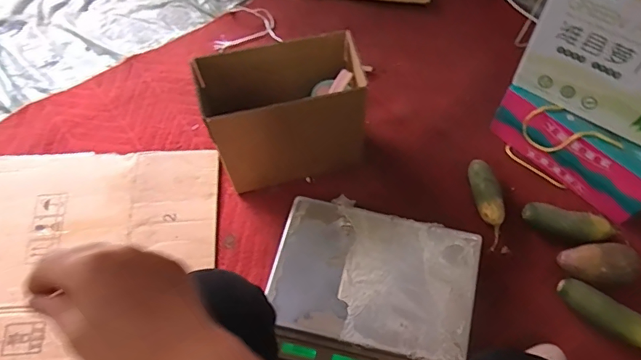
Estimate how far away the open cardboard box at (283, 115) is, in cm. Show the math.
Edge pixels: (202, 120), (366, 82)
Actual span ≈ 31.4 cm
Apparent span = √((366 − 202)² + (120 − 82)²) = 168 px
Focal length ≈ 450 px
Distance from the camera = focal length × actual span / apparent span = 450 × 31.4 / 168 = 84.1 cm
